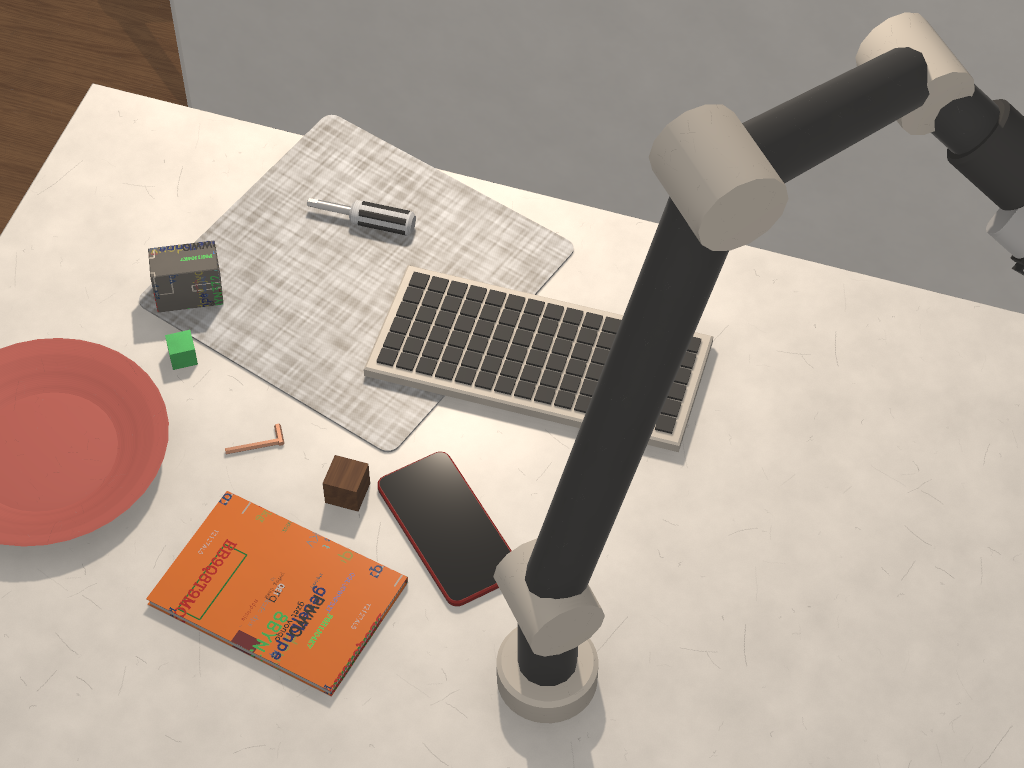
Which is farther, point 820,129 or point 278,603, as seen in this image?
point 278,603

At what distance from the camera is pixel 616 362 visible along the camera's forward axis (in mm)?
1558

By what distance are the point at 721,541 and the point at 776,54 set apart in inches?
21.92

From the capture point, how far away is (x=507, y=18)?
2.337 meters

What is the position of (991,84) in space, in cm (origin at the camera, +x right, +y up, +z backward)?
(47.1, 29.4, -219.2)

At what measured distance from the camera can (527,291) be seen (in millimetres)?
2133

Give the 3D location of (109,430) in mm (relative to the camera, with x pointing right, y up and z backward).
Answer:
(-368, -42, -2037)

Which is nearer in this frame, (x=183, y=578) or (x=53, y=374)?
(x=183, y=578)

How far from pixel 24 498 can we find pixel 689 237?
79.7cm

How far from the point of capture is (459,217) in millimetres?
2188

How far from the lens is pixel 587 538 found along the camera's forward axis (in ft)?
5.521

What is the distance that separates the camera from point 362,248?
7.104 feet

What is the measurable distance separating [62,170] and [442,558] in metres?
0.602

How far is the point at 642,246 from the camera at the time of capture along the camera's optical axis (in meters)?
2.169

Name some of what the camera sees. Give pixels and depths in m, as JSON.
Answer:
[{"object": "screwdriver", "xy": [372, 215], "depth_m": 2.160}, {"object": "block", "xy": [346, 483], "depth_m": 1.969}]

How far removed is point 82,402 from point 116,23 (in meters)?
1.750

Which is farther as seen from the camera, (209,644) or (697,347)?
(697,347)

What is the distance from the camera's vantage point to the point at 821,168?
93.01 inches
